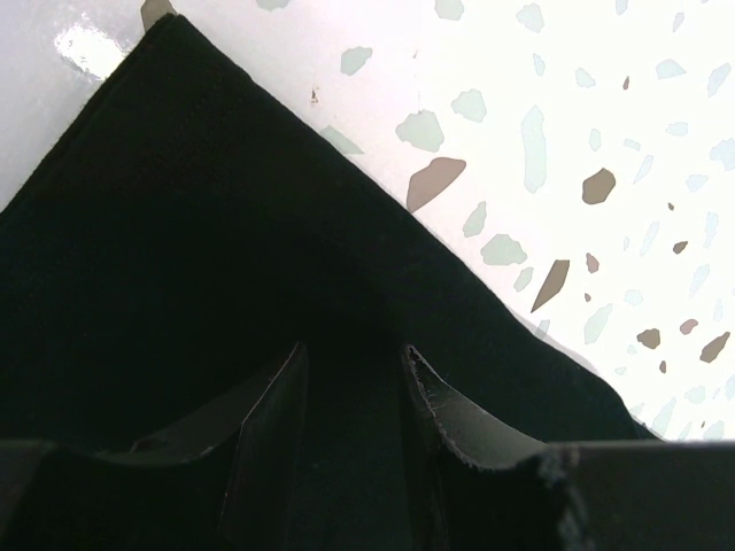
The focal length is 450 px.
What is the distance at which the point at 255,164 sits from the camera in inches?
4.98

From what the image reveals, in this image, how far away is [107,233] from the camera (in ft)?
0.381

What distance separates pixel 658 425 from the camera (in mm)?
248

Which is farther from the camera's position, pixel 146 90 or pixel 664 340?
pixel 664 340

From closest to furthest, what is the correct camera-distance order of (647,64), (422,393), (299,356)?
(422,393) → (299,356) → (647,64)

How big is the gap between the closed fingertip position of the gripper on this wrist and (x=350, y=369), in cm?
1.4

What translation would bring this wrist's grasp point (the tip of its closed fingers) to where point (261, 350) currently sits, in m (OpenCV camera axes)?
(-0.029, -0.001, -0.002)

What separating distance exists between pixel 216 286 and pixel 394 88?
0.084 meters

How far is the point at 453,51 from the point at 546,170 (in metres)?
0.059

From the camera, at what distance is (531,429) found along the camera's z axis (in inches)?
7.92

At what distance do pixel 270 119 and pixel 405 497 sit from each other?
6.08 inches

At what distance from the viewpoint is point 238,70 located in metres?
0.117

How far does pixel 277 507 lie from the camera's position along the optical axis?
101mm

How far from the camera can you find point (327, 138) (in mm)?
139

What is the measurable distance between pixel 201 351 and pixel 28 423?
0.048 m

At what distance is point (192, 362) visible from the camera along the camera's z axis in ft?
0.450

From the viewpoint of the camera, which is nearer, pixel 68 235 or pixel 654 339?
pixel 68 235

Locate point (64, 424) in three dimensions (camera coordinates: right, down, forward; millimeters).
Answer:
(-89, 41, 127)

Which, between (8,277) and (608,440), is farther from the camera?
(608,440)

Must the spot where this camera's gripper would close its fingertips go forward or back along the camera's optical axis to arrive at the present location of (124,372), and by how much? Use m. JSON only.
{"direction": "back", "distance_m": 0.019}

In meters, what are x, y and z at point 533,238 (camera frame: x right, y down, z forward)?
(0.064, -0.017, 0.180)

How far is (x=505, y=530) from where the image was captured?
4.4 centimetres

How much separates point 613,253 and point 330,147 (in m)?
0.140

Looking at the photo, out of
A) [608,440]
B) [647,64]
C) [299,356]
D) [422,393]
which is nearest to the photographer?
[422,393]

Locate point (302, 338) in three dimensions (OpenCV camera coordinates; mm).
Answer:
(-24, 20, 150)

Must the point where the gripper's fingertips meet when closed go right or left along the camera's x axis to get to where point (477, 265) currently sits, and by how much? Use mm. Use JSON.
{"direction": "right", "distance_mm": 48}

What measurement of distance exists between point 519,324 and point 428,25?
0.115 m
